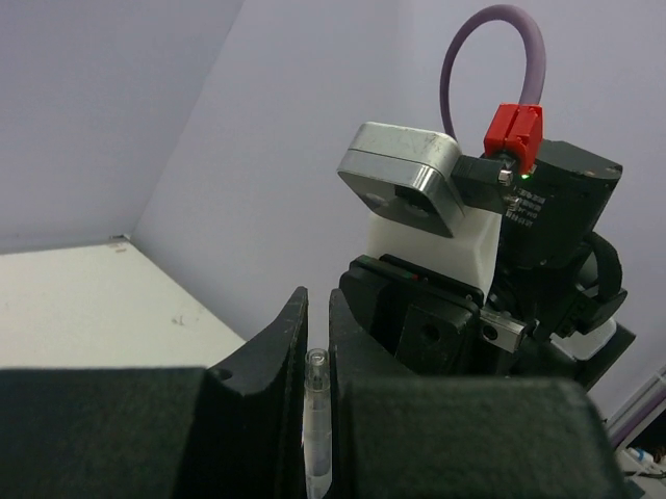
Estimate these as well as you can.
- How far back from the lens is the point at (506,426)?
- roughly 32 millimeters
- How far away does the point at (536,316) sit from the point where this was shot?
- roughly 248 millimeters
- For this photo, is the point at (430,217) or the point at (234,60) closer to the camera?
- the point at (430,217)
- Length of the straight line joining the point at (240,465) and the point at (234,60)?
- roughly 956 millimeters
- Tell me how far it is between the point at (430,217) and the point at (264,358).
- roughly 81 millimeters
